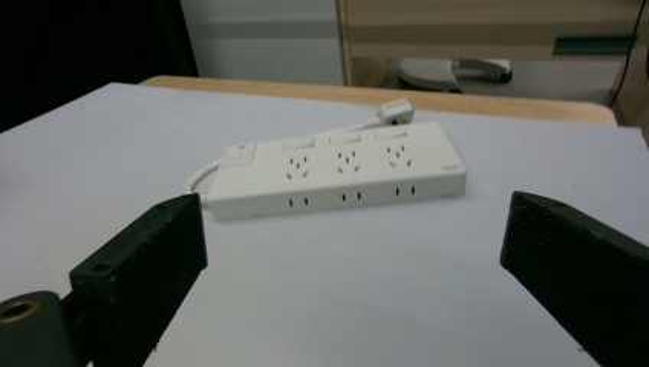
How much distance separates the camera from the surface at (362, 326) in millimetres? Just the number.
196
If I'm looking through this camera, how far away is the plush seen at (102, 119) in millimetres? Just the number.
Not in this picture
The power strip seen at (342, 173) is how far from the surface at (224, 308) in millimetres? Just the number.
135
